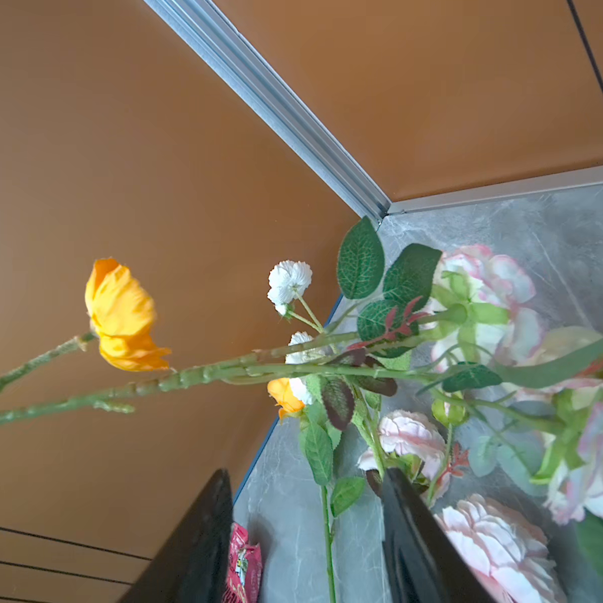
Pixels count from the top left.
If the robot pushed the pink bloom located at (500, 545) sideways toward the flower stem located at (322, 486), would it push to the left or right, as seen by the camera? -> Left
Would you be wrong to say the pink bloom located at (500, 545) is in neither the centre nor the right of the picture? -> Yes
